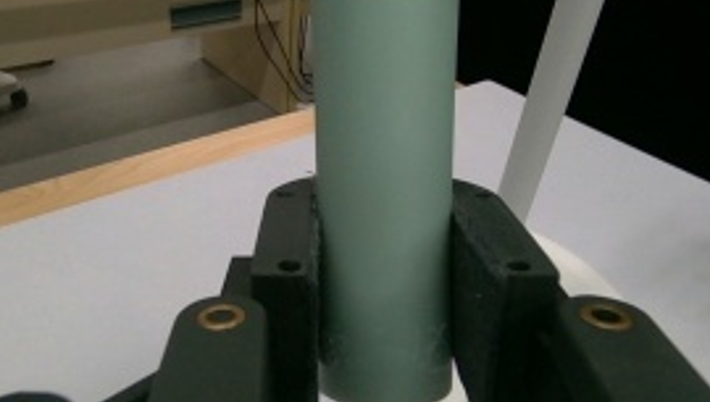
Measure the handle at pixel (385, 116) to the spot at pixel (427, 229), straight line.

2.0 cm

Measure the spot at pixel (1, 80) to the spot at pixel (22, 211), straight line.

161.6 cm

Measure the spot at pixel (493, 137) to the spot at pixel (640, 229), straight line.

16.5 cm

